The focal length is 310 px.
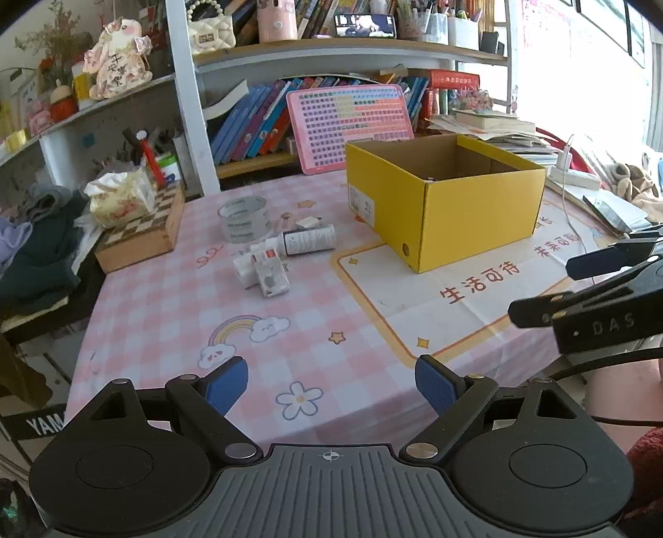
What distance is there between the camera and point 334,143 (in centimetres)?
68.0

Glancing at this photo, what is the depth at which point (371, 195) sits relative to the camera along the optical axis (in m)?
0.428

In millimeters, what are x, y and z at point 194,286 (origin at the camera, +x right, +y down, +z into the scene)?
(-185, 1, 386)

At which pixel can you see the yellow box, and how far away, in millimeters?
(446, 198), 312 millimeters

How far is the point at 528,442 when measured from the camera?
5.4cm

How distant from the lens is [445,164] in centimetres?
52.8

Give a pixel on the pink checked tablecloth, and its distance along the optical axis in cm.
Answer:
(165, 306), 35.8 cm

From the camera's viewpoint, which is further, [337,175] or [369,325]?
[337,175]

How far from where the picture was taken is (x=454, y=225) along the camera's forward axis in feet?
1.118

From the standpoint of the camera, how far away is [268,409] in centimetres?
24.2

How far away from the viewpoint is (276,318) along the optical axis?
328 mm

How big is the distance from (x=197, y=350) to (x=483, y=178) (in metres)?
0.371

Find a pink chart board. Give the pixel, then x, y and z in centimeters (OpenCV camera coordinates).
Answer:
(350, 123), at (4.5, -39.5, 68.0)

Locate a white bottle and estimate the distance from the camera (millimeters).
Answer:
(305, 241), 405 millimeters

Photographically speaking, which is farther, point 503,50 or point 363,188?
point 503,50

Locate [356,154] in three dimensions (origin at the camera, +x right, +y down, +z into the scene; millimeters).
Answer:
(36, -194, 429)

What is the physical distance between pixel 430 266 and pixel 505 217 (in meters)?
0.135

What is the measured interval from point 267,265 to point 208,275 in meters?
0.107

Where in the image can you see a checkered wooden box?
(140, 231)

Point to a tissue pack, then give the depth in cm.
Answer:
(120,198), 43.4 cm

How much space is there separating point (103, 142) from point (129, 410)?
39.75 inches

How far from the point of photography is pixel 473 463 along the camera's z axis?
5.2cm

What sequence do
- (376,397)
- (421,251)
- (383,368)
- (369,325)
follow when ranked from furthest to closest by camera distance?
1. (421,251)
2. (369,325)
3. (383,368)
4. (376,397)
